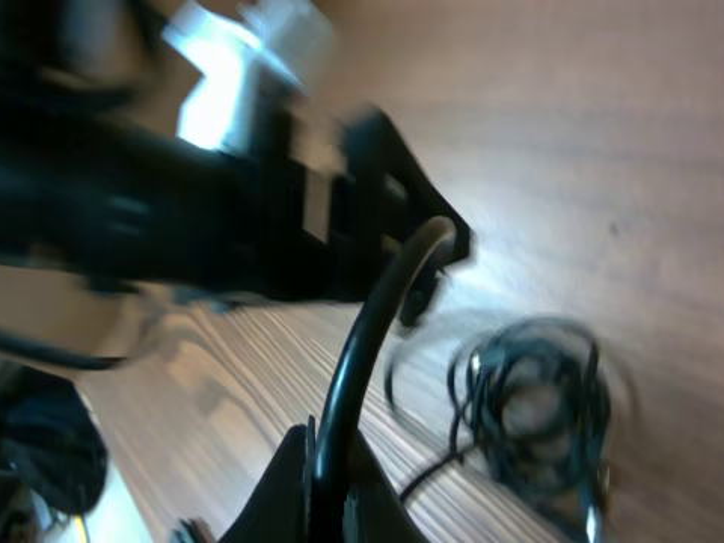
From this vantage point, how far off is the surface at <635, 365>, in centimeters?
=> Its depth is about 34.7 centimeters.
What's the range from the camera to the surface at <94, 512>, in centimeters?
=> It's 183.8 centimeters away.
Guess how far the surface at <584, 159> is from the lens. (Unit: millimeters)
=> The surface at <584, 159> sits about 430 millimeters away.
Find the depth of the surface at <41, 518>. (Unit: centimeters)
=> About 198.9 centimeters.
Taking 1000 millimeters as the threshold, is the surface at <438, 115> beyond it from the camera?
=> Nope
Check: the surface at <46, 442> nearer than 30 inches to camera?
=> Nope
